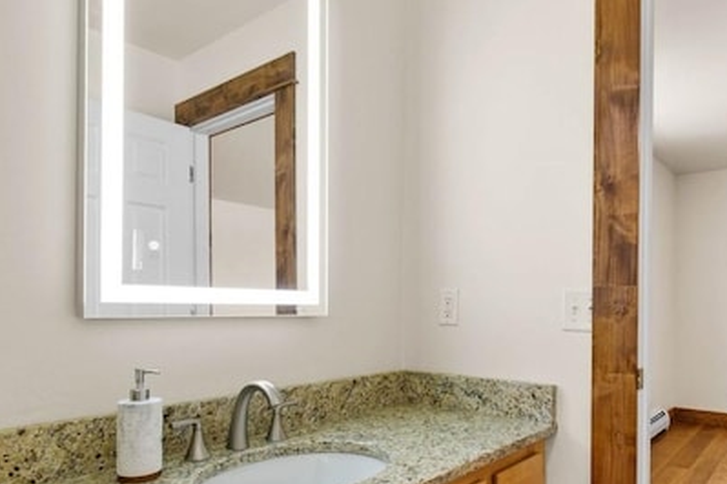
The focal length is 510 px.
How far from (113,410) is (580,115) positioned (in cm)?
136

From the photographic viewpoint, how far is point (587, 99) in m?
1.42

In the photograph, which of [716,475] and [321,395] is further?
[716,475]

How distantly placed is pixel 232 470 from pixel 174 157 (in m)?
0.72

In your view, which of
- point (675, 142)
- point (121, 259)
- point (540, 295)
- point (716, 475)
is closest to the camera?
point (121, 259)

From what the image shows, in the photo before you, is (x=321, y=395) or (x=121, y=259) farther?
(x=321, y=395)

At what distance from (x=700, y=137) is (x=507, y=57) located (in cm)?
292

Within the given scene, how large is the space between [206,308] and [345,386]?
0.48 metres

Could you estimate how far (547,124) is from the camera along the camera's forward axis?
4.90 ft

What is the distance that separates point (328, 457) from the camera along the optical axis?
4.11ft

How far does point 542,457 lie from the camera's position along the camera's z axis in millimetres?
1339

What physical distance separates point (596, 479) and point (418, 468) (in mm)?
587

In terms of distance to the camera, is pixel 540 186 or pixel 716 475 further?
pixel 716 475

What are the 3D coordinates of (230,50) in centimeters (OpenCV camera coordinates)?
(-33, -49, 146)

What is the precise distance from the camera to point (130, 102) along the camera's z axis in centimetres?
121

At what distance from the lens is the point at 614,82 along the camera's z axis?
134cm

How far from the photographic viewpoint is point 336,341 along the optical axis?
1.56 metres

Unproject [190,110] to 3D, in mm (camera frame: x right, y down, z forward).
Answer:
(-404, -309, 1352)

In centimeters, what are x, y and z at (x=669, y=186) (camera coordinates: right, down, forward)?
(288, -52, 455)

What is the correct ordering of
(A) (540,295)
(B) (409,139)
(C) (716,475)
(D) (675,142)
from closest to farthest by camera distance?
1. (A) (540,295)
2. (B) (409,139)
3. (C) (716,475)
4. (D) (675,142)

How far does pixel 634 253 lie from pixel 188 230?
1106mm

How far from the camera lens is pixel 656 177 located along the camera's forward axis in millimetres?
4306

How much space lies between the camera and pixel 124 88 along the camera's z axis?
47.4 inches
